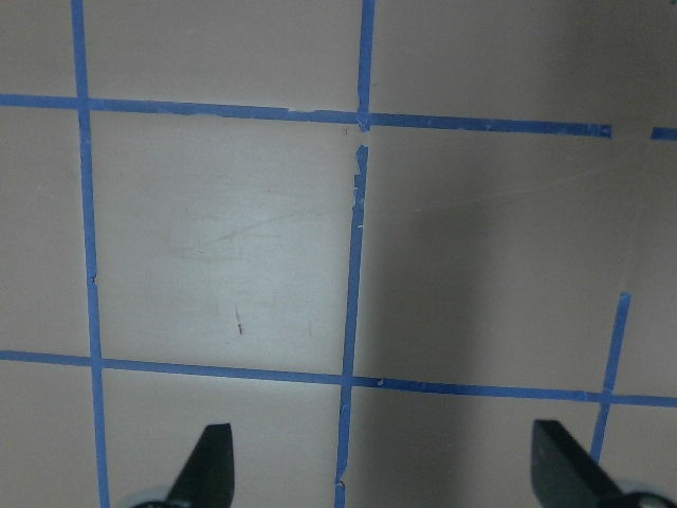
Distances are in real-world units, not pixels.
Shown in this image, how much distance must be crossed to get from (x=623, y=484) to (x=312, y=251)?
37.6cm

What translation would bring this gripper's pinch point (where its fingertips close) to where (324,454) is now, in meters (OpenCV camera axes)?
(-0.029, 0.137, 0.320)

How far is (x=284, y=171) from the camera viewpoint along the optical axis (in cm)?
42.2

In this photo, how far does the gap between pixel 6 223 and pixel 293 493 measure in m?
0.373

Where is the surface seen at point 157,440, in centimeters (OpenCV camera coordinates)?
(-18.2, 18.3, 48.5)

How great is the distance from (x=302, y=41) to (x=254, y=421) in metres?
0.348

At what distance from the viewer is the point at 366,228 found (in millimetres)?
430

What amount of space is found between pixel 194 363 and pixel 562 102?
398 mm

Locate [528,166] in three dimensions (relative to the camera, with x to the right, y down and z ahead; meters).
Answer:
(0.157, -0.075, 0.412)

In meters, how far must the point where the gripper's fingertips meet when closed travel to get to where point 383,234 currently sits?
0.282

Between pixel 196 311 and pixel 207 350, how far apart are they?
40 mm

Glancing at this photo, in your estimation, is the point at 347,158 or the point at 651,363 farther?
the point at 651,363

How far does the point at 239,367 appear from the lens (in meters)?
0.465

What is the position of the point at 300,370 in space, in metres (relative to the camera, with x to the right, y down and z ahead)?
(-0.038, 0.108, 0.463)

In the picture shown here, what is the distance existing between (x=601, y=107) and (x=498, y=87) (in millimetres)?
85

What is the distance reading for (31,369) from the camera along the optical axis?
0.474m

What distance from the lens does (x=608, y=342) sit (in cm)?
44.3

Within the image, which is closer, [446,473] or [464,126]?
[464,126]

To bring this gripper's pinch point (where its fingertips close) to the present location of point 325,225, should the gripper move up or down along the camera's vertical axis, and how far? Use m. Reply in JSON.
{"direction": "up", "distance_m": 0.084}

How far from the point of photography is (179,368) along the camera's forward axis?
1.533 ft

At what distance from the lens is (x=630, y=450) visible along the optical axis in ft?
1.526

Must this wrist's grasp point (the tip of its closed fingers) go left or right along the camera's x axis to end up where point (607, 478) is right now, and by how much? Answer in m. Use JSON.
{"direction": "right", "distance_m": 0.049}

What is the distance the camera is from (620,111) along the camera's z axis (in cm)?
39.9

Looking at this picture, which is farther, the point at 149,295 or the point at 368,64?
the point at 149,295

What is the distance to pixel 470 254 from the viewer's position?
0.431m
